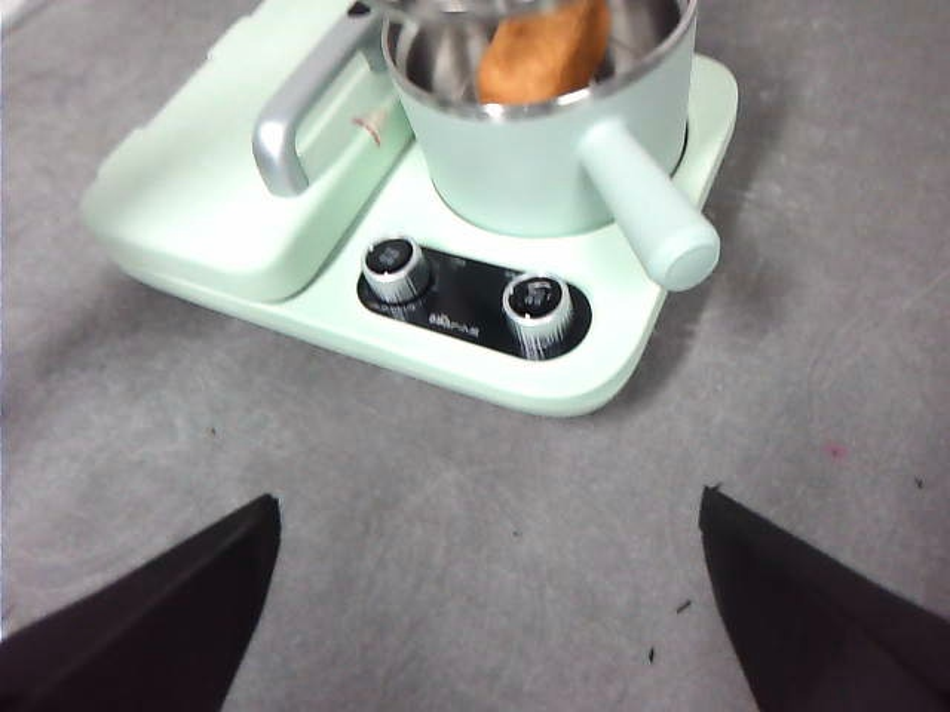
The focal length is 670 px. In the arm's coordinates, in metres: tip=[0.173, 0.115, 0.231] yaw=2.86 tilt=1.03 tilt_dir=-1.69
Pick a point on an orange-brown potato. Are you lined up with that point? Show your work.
Orange-brown potato: at (545, 55)
Where the gripper would land, going straight down: (612, 708)
Offset right in the picture ≈ 0.010 m, ignoring height (the point only appears left of the landing spot because of the viewpoint)
Offset up in the picture ≈ 0.261 m
Picture right, in the arm's axes = (cos(yaw), sin(yaw)) = (cos(2.86), sin(2.86)) = (-0.961, 0.278)
Picture up, in the arm's axes = (-sin(yaw), cos(yaw)) = (-0.278, -0.961)
Move = offset right · picture right + offset up · picture up = 0.010 · (-0.961, 0.278) + 0.261 · (-0.278, -0.961) = (-0.082, -0.248) m
Goal = tip + move = (0.173, 0.115) + (-0.082, -0.248) = (0.091, -0.133) m
Distance to move = √((-0.082)² + (-0.248)²) = 0.261 m
Lined up (within 0.02 m)? 0.261 ≥ 0.02, so no
